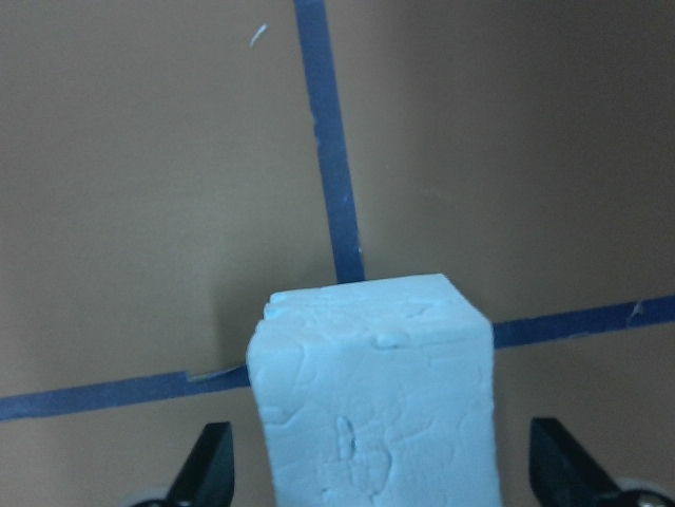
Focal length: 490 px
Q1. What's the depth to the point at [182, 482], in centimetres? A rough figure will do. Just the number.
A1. 11

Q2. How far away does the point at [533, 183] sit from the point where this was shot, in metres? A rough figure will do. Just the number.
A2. 0.17

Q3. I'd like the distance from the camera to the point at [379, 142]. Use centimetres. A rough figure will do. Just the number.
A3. 17

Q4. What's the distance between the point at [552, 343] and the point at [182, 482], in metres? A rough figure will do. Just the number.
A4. 0.13

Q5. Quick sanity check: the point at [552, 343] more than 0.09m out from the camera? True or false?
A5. true

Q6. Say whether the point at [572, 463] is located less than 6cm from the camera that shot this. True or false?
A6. false

